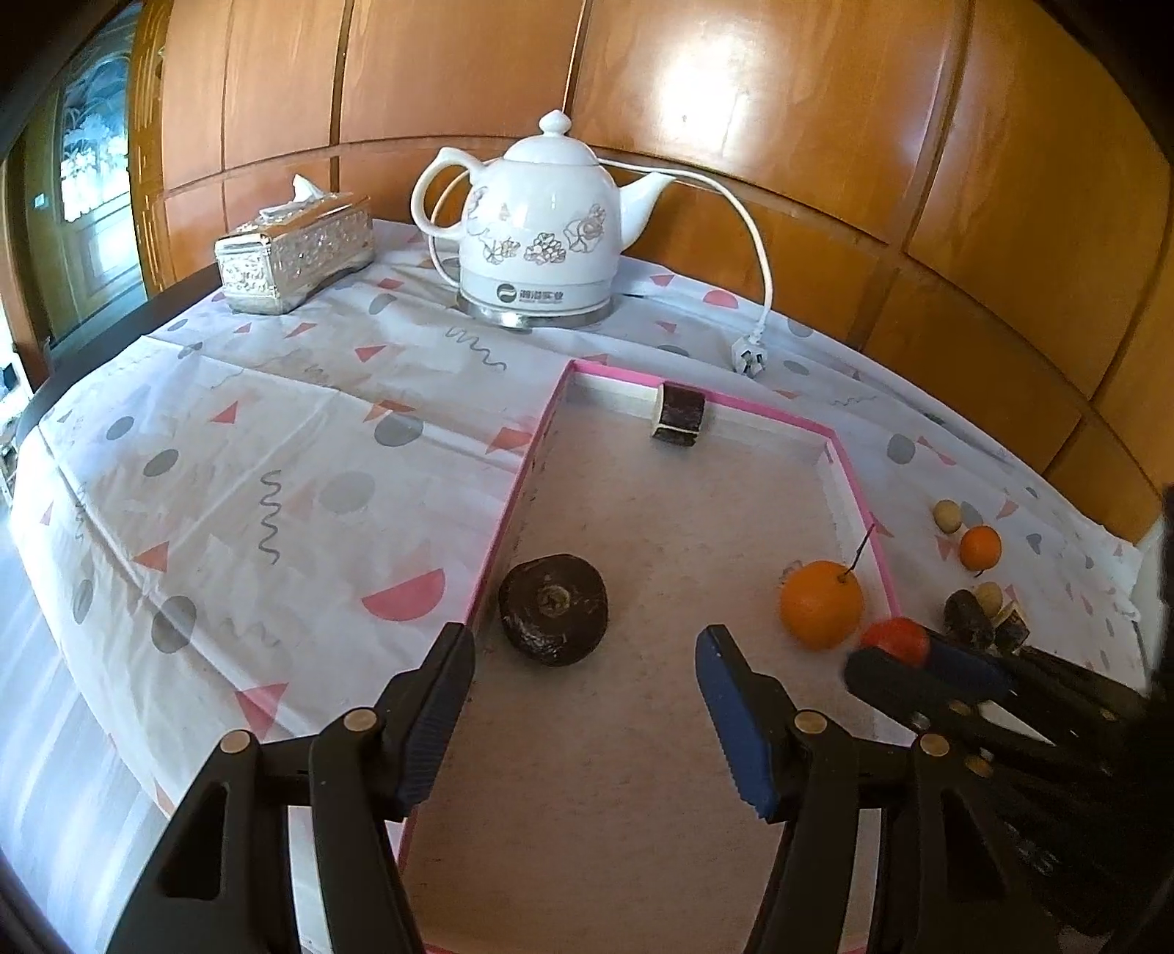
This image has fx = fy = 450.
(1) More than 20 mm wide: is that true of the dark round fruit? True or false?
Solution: True
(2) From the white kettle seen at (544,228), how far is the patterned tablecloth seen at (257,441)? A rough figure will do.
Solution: Around 262 mm
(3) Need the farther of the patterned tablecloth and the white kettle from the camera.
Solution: The white kettle
